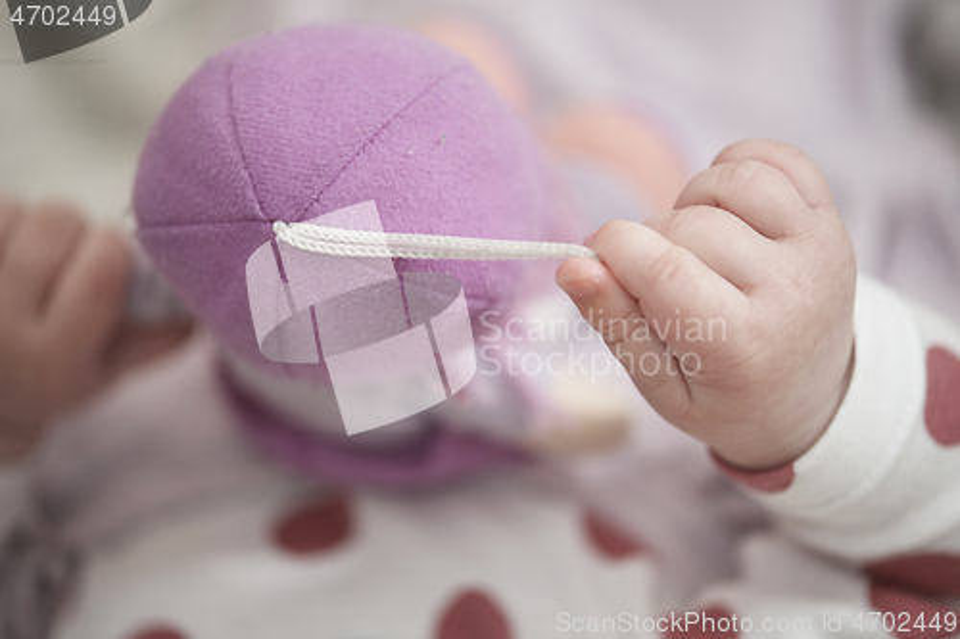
distance from the white cord loop at [415, 244] to the plush fabric toy at [321, 167] is roughly 0.02 metres
Between point [624, 279] and point [872, 501], the one lying at greater depth is point [872, 501].
The camera sees the plush fabric toy at [321, 167] at a depth of 0.18 metres.
The segment joining point [467, 208] and point [624, 279] has a length of 0.03 metres.
From point [384, 311] to point [872, 501] it is 0.12 metres.
